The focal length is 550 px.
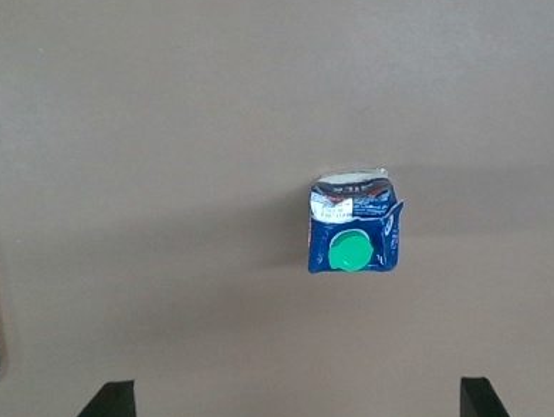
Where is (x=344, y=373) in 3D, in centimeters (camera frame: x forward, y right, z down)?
(65.6, 8.1, 19.6)

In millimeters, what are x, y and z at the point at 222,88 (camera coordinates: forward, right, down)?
(617, -60, -133)

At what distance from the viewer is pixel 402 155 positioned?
603mm

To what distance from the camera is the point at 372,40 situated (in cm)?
58.6

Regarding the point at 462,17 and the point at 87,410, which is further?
the point at 462,17

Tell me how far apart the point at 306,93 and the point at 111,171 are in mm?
241

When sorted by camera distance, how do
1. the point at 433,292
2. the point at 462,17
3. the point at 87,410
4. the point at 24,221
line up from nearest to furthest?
the point at 87,410, the point at 462,17, the point at 433,292, the point at 24,221

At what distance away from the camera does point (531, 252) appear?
0.601 meters

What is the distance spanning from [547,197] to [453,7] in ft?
0.767

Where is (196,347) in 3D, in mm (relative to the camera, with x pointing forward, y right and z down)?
(675, -94, 165)

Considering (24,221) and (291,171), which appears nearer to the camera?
(291,171)

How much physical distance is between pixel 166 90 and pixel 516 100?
1.273 feet

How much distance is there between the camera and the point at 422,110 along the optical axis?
591 mm

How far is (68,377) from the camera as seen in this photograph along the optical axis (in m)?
0.704

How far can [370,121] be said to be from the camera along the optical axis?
0.601 m

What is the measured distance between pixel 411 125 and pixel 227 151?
20.7 centimetres

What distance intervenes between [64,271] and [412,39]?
48.3 centimetres

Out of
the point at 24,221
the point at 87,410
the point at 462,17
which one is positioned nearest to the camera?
the point at 87,410

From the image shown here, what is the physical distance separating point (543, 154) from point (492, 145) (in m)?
0.058

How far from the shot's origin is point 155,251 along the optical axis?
2.168 ft

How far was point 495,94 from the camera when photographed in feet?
1.894

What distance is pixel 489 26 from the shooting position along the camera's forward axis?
22.27 inches

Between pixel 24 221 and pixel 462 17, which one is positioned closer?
pixel 462 17
